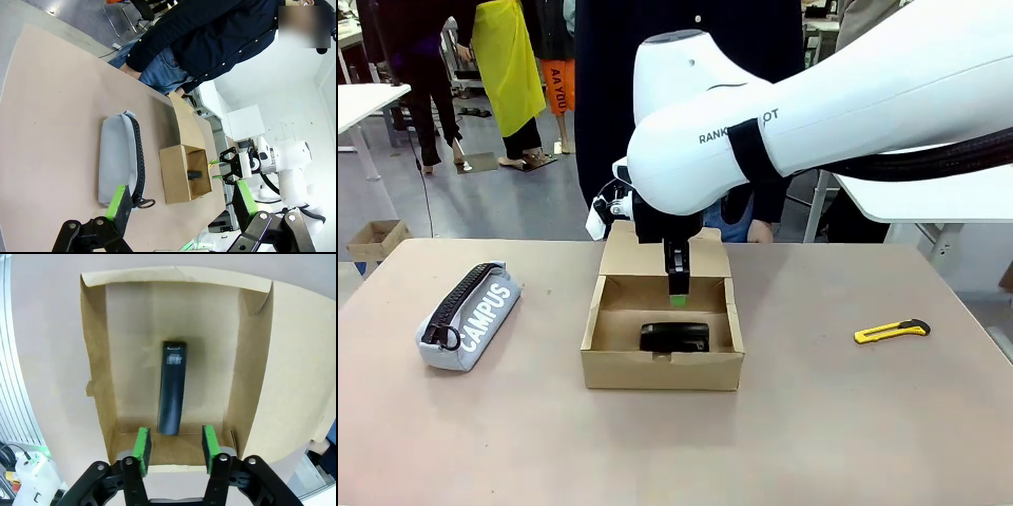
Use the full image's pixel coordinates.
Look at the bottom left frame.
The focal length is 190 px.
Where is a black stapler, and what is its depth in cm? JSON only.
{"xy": [173, 388], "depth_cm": 23.5}
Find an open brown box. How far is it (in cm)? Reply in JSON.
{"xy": [97, 374], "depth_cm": 21.0}
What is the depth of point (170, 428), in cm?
25.2
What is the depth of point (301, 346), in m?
0.17
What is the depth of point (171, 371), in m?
0.23
